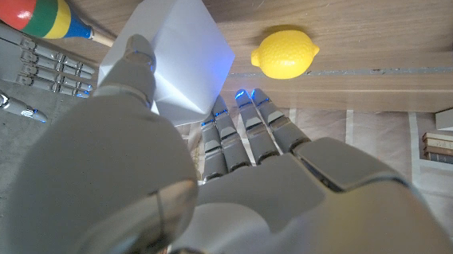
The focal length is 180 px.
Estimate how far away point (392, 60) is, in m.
0.282
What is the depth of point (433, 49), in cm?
24.6
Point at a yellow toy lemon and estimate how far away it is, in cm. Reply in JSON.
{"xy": [284, 53], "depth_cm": 22.2}
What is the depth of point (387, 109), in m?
0.509
